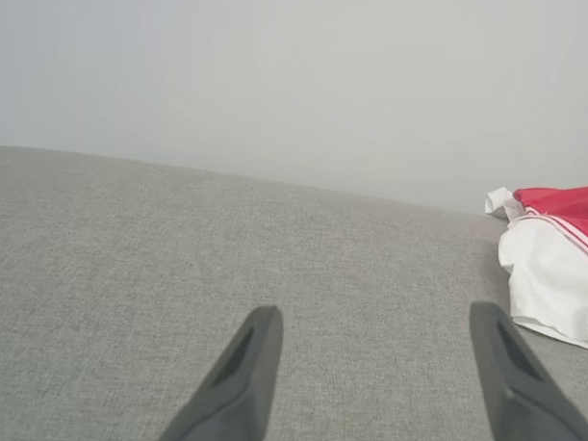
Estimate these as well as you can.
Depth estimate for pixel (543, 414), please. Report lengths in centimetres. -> Estimated at 6.5 centimetres.
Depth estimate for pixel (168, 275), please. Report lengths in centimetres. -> It's roughly 31.3 centimetres from the lens.
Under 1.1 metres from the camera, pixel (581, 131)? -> yes
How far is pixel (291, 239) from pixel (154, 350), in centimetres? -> The distance is about 13.4 centimetres.
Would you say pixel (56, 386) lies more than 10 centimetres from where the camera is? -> yes
